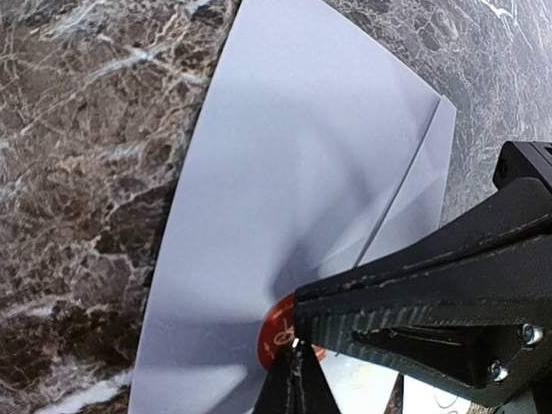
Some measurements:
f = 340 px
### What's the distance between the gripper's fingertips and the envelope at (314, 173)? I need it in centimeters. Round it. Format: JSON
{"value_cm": 6}

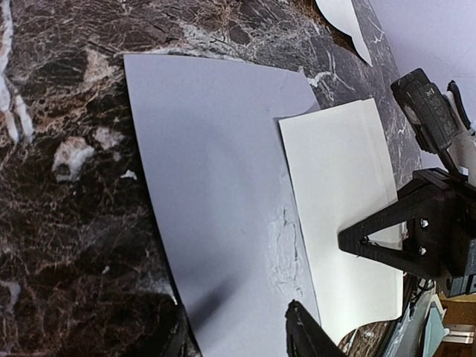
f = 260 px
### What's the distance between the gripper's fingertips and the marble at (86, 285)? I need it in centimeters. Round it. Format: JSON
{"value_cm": 6}

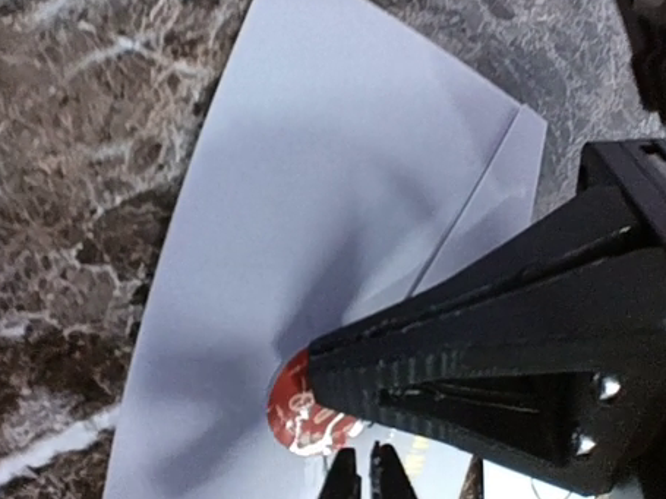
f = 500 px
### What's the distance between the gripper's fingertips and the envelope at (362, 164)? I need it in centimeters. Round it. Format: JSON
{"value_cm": 7}

